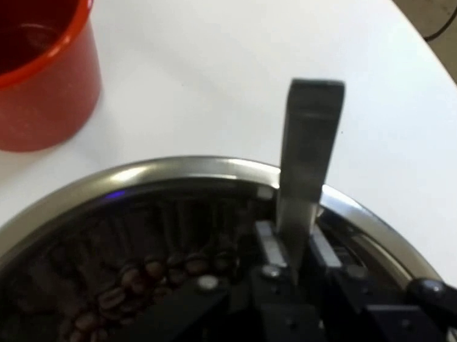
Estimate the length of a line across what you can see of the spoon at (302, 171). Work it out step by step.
True size ≈ 1.4 cm
Edge pixels: (281, 168), (326, 176)
Apparent size = √((326 − 281)² + (176 − 168)²) = 46 px
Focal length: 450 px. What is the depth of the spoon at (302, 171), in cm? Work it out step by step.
Distance from the camera = focal length × true size ÷ apparent size = 450 × 1.4 ÷ 46 = 13.7 cm
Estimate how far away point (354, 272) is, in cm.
13.0
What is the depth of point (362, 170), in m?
0.248
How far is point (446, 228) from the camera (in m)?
0.242
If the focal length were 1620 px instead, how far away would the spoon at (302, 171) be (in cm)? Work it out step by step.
Distance from the camera = focal length × true size ÷ apparent size = 1620 × 1.4 ÷ 46 = 49.3 cm
